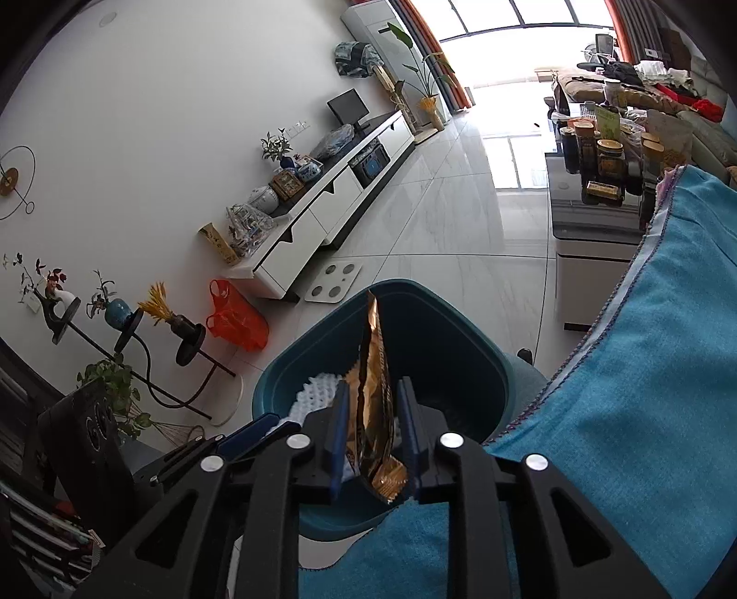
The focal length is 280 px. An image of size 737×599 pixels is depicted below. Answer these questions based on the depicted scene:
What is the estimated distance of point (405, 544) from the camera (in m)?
0.087

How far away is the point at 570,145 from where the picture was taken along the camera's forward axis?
62.0 cm

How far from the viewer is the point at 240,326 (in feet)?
4.394

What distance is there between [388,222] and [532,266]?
927 mm

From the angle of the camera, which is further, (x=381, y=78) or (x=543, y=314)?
(x=381, y=78)

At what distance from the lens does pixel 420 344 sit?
0.291m

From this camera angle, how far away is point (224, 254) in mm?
1386

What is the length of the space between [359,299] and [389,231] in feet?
4.576

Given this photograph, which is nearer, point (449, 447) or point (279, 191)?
point (449, 447)

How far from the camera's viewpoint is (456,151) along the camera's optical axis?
192.8 centimetres

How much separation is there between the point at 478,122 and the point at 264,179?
2148 mm

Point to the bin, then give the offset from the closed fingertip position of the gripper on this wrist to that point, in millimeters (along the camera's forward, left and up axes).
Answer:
(442, 332), offset (111, -61, 25)

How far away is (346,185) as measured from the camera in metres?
1.679

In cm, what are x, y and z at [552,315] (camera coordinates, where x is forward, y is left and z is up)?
(82.1, -61.9, 1.4)

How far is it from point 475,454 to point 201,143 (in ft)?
6.091

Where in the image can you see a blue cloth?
(645,392)

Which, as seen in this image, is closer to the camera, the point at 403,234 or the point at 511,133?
the point at 403,234

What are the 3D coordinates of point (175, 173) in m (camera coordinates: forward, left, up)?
(1.131, 1.081, 0.804)

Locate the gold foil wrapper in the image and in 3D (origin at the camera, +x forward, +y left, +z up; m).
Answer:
(376, 392), at (0.121, -0.002, -0.032)

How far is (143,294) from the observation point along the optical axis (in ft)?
3.666
